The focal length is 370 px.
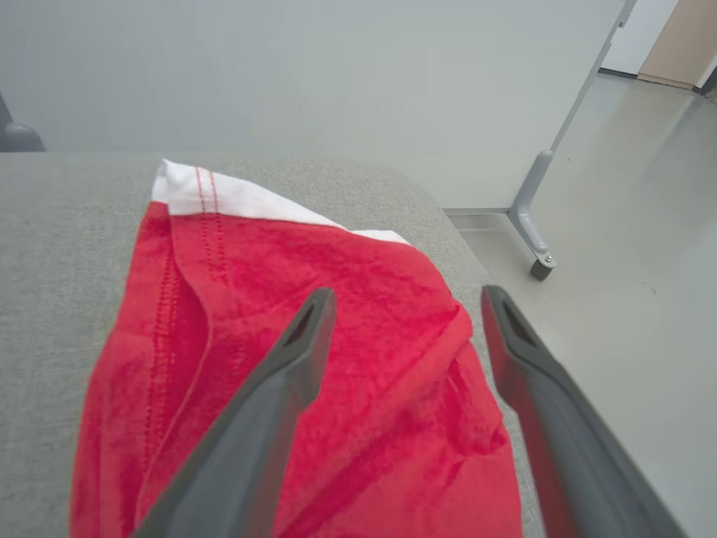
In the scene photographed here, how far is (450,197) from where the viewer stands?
0.823 metres

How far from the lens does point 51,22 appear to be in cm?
46.8

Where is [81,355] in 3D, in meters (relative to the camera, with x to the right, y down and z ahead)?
(-0.127, 0.040, 0.178)

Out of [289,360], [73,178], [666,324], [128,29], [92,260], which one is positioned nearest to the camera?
[289,360]

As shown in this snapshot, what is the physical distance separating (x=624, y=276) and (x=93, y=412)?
43.37 inches

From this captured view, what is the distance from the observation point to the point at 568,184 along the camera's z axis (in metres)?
1.206

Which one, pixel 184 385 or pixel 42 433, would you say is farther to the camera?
pixel 42 433

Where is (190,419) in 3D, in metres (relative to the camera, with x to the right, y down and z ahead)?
(-0.049, 0.044, 0.112)

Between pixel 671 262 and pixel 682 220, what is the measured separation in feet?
1.005

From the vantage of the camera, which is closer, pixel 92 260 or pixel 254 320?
pixel 254 320

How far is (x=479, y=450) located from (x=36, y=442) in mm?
176

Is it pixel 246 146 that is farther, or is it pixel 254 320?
pixel 246 146

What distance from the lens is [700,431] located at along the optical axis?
0.603 meters

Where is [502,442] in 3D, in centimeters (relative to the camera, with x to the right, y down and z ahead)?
(6.3, 7.6, 15.4)

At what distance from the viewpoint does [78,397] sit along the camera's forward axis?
6.50 inches

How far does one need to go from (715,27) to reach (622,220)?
2972 millimetres

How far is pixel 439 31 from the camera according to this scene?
0.571m

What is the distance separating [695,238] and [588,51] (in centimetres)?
86.2

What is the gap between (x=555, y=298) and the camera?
80.8 centimetres

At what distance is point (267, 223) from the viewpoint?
156mm

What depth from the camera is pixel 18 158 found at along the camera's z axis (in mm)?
290

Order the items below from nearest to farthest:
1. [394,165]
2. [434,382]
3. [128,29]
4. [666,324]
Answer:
[434,382], [128,29], [394,165], [666,324]

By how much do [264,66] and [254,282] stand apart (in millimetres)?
524
